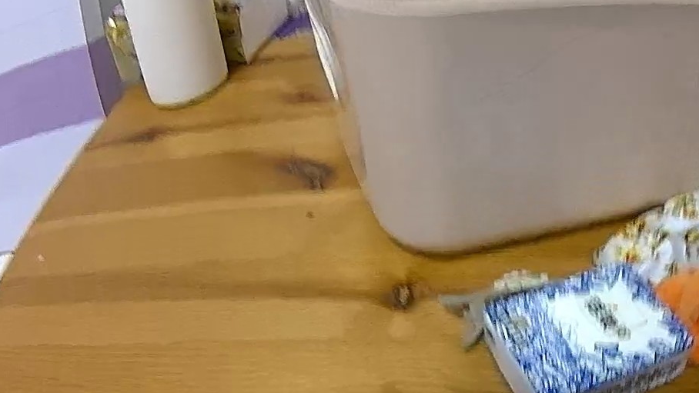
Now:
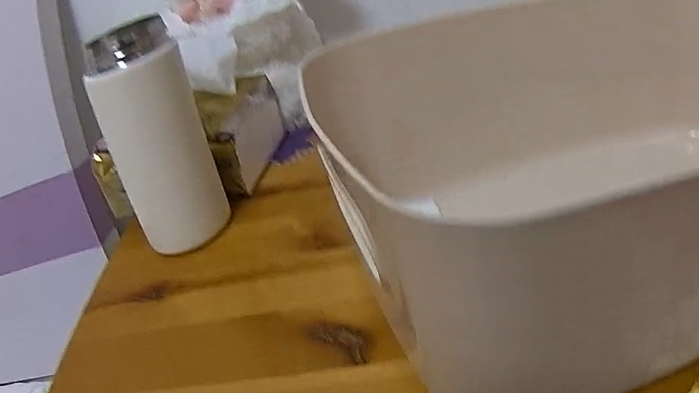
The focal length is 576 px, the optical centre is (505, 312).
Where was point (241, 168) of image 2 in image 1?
[242, 38]
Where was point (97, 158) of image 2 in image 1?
[112, 23]
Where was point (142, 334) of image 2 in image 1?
[129, 166]
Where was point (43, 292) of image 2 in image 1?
[45, 161]
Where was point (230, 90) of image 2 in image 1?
out of view
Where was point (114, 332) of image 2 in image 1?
[104, 166]
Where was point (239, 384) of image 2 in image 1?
[207, 203]
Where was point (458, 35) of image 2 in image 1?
out of view
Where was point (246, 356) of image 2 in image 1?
[218, 182]
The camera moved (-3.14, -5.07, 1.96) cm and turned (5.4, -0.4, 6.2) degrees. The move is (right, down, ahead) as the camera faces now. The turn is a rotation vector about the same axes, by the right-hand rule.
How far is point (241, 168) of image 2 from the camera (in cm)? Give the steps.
In image 1: (242, 38)
Lens distortion: too large to triangulate
Depth by eye ≈ 37.4 cm
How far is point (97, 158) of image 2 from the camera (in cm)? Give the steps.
In image 1: (112, 23)
Lens distortion: too large to triangulate
Depth by eye ≈ 35.0 cm
